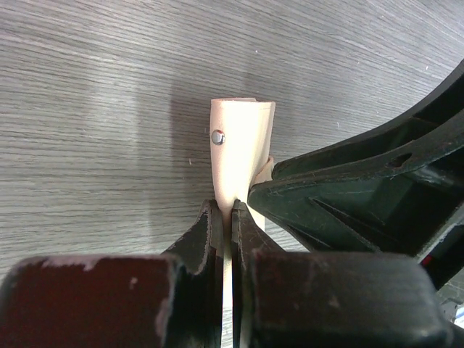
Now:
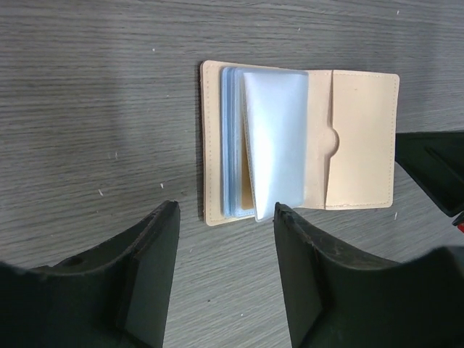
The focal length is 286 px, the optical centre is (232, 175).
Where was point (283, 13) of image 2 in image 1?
[351, 47]
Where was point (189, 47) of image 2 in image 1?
[281, 56]
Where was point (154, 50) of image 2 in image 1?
[257, 51]
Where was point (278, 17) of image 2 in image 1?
[346, 49]
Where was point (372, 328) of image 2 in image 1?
on the gripper
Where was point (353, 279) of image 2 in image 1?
on the gripper
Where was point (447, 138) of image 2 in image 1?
moved
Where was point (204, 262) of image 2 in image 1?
hidden
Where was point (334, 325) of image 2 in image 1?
on the gripper
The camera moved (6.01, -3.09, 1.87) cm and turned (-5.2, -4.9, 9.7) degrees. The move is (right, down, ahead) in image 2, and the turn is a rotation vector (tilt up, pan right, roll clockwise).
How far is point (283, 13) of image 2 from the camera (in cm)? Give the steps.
In image 1: (351, 47)
Lens distortion: small
Corrected for the turn = (351, 47) rotated by (5.2, 4.9, -9.7) degrees = (360, -14)
Disparity in x = 360 - 283 = 77 px
Pixels from centre = 360 - 232 = 128 px
Depth = (focal length · move right - pixels from centre · move ahead) / disparity = (286 · 6.01 - 128 · 1.87) / 77 = (1718.86 - 239.36) / 77 = 1479.5 / 77 = 19.2 cm
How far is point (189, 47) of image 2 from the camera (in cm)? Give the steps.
In image 1: (281, 56)
Lens distortion: small
Corrected for the turn = (281, 56) rotated by (5.2, 4.9, -9.7) degrees = (285, 13)
Disparity in x = 285 - 189 = 96 px
Pixels from centre = 285 - 232 = 53 px
Depth = (focal length · move right - pixels from centre · move ahead) / disparity = (286 · 6.01 - 53 · 1.87) / 96 = (1718.86 - 99.11) / 96 = 1619.75 / 96 = 16.9 cm
